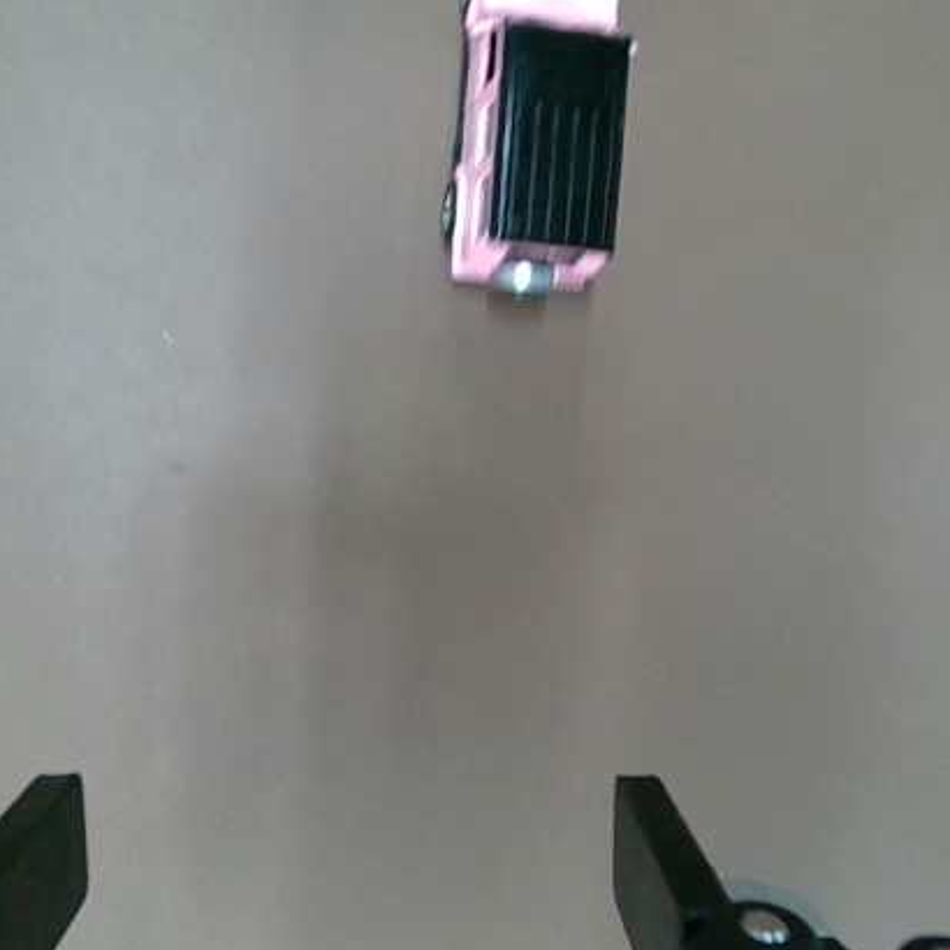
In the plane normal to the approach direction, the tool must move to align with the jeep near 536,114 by 5 cm right and 16 cm up.
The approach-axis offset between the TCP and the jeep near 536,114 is 13 cm.
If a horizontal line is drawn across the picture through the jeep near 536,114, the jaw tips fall below it.
